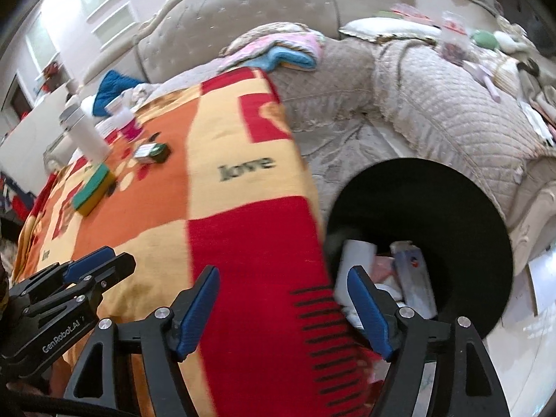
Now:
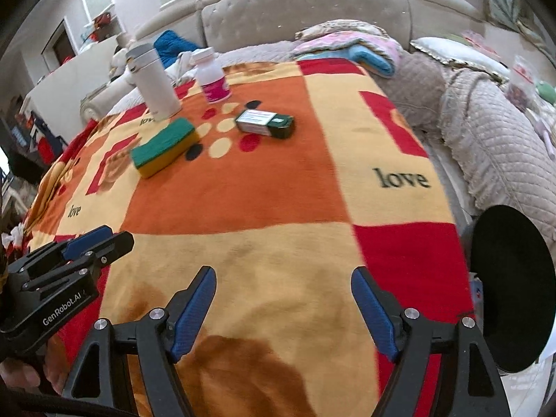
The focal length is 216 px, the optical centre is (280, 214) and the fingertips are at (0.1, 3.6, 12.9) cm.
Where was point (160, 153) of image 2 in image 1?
[89, 196]
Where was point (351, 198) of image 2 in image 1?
[193, 198]
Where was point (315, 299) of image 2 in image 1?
[156, 282]
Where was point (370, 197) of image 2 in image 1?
[209, 193]
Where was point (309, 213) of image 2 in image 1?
[161, 218]
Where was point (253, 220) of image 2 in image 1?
[132, 232]
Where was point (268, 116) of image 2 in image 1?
[150, 147]
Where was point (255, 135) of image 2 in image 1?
[148, 164]
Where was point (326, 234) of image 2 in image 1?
[167, 232]
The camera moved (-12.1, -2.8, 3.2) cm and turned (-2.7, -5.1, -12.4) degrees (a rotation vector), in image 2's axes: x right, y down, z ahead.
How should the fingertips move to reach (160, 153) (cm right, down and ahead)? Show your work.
In image 1: (89, 196)
Lens distortion: too large to triangulate
Estimated depth ≈ 23.7 cm
Right of the camera ≈ -15.3 cm
Down from the camera ≈ -7.8 cm
Offset = (right, down, depth) - fingertips = (-15.3, -7.8, 23.7) - (0.1, 3.6, 12.9) = (-15.4, -11.4, 10.8) cm
Would closing now pinch that exact spot? no
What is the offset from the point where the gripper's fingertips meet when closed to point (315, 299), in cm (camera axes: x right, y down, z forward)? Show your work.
In image 1: (156, 282)
Lens distortion: too large to triangulate
Estimated depth ≈ 13.0 cm
Right of the camera ≈ 2.2 cm
Down from the camera ≈ 5.5 cm
Offset = (right, down, depth) - fingertips = (2.2, 5.5, 13.0) - (0.1, 3.6, 12.9) = (2.1, 1.9, 0.1) cm
Would closing now pinch that exact spot? maybe
